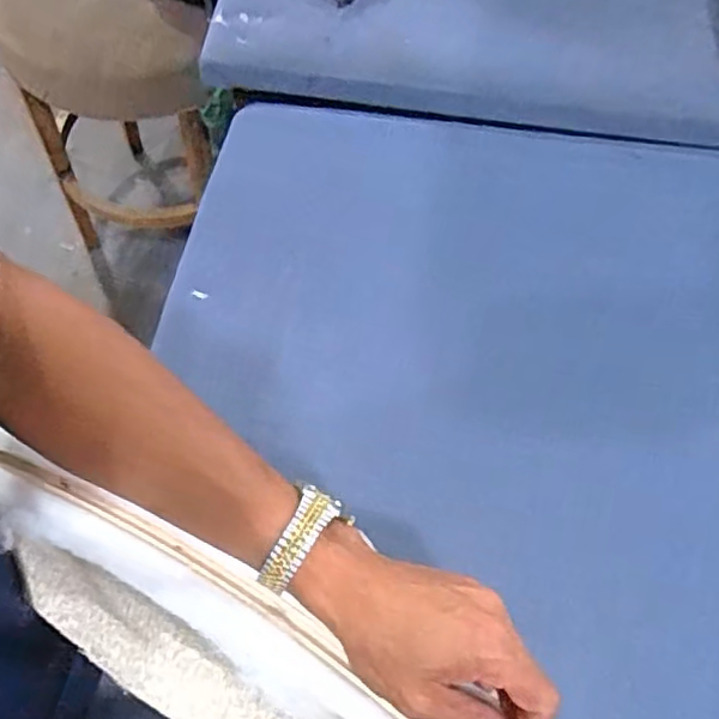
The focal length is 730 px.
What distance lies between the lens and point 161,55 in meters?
1.183

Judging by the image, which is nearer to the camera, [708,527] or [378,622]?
[378,622]

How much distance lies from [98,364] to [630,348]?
22.45 inches

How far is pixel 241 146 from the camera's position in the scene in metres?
0.860

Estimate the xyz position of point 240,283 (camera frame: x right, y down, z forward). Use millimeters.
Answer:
(-134, -83, 798)

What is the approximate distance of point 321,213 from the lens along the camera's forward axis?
2.776ft

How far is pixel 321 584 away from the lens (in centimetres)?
37.1

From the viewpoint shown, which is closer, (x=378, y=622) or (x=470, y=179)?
(x=378, y=622)

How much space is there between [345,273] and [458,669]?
0.534 meters

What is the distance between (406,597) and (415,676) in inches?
1.49

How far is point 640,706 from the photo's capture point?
62.6cm

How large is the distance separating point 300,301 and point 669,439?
0.394m

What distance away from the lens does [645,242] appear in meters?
0.823

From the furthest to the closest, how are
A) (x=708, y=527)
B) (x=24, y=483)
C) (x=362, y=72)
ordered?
1. (x=362, y=72)
2. (x=708, y=527)
3. (x=24, y=483)

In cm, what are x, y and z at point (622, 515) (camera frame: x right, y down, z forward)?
(24.2, 14.7, 70.1)

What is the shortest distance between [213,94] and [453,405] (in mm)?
629

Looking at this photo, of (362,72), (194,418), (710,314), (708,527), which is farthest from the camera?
(362,72)

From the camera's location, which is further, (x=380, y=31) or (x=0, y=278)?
(x=380, y=31)

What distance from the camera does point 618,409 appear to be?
2.435ft

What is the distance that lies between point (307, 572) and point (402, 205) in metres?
0.565

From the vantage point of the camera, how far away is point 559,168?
0.862 metres

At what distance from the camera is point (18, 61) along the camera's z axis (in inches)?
46.08

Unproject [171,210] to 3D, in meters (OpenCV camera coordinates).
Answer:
(-0.390, -0.305, 1.481)
